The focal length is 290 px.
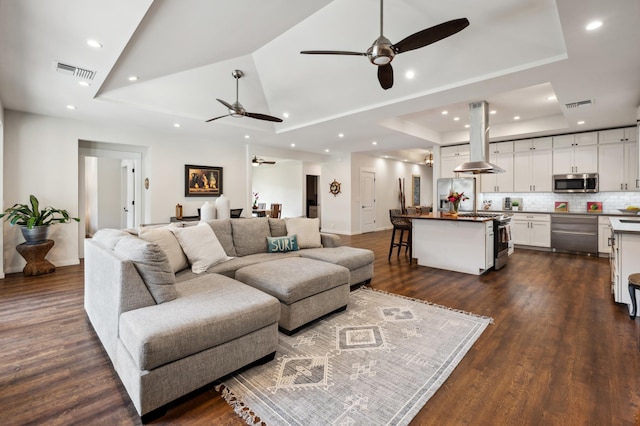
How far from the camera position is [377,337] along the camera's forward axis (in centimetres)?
255

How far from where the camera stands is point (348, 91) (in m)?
4.60

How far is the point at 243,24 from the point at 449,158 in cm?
640

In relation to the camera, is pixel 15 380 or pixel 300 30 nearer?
pixel 15 380

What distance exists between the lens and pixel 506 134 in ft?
22.1

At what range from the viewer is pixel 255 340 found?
6.68 ft

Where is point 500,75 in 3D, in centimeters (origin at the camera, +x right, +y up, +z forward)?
(211, 161, 343)

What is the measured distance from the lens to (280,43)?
403 centimetres

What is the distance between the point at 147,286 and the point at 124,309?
0.62 feet

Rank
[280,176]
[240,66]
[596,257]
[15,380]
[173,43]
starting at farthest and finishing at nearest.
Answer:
[280,176] > [596,257] > [240,66] > [173,43] > [15,380]

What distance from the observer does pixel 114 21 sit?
236 cm

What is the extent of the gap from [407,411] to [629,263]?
329 centimetres

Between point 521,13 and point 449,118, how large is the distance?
369 cm

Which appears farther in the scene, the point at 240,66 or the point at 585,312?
the point at 240,66

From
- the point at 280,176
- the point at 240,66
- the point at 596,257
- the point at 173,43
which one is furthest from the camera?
the point at 280,176

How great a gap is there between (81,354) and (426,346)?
9.00 ft

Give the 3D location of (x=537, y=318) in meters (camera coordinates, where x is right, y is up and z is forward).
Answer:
(2.21, -1.07, 2.98)

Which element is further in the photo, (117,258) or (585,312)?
(585,312)

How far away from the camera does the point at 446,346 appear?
7.93ft

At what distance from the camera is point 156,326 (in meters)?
1.65

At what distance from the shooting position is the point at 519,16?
279 centimetres

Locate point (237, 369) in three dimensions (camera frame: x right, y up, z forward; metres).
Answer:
(-0.55, -1.05, 1.97)

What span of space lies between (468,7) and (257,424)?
12.5 ft
